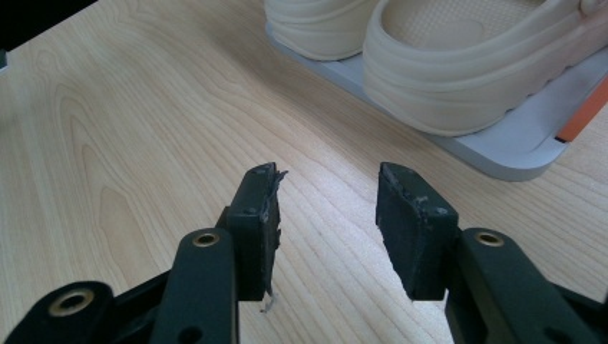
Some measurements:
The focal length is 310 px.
1. What's the camera depth reading for the beige slippers near x=459, y=70? [mm] No need to be exact. Number only.
142
2. Of point x=552, y=91 and point x=501, y=69, which lies nearer to the camera?
point x=501, y=69
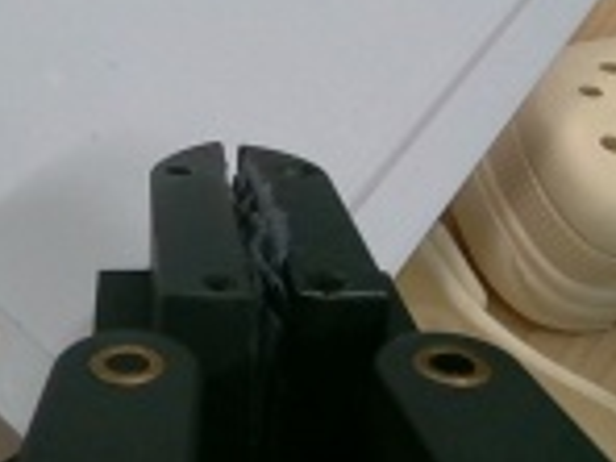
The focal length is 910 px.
3. What's the camera depth reading for point x=501, y=235? [mm] No need to be exact. Number only.
328
4. Of point x=305, y=422 and point x=89, y=27, which lies nearer to the camera?
point x=305, y=422
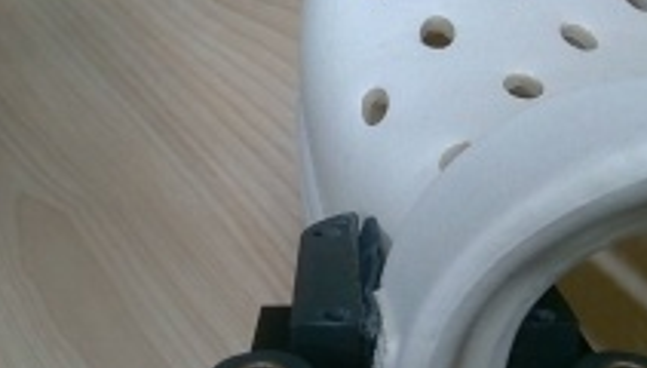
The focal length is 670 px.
5. What's the camera depth reading for point x=440, y=179? [mm] No need to be exact. Number only.
82
6. Of point x=179, y=170 and point x=145, y=351, which lies nearer to the camera?
point x=145, y=351
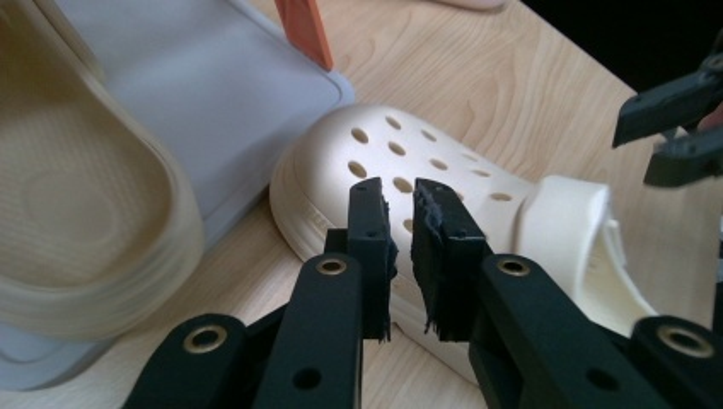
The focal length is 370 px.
7. What's the camera depth reading for the orange leg near x=302, y=29? [mm] No need to be exact. Number only.
249
8. Of point x=319, y=392 and point x=355, y=251, which lies nearer to the camera?
point x=319, y=392
